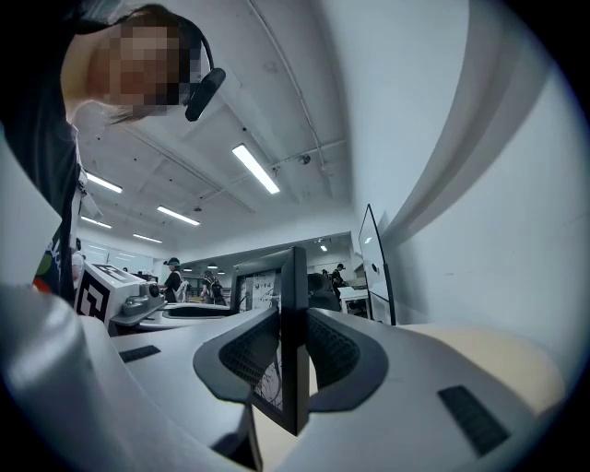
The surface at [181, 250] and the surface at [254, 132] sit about 6.205 m from each other.
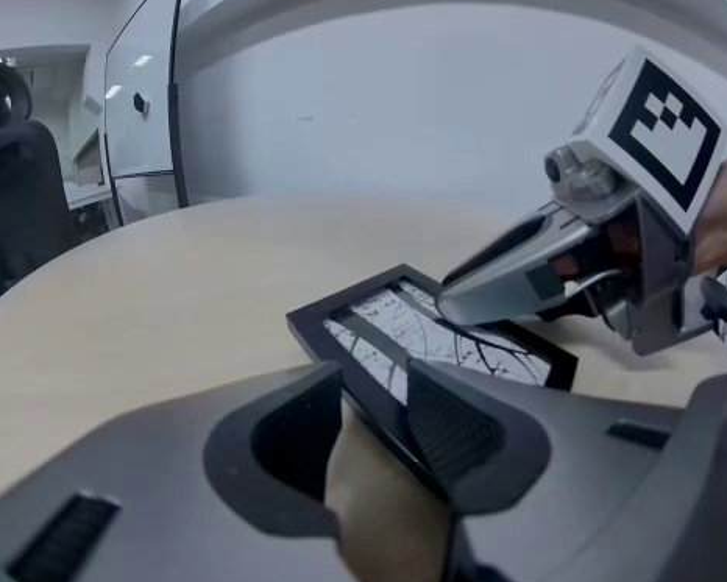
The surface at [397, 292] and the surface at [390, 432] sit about 0.092 m from each other.
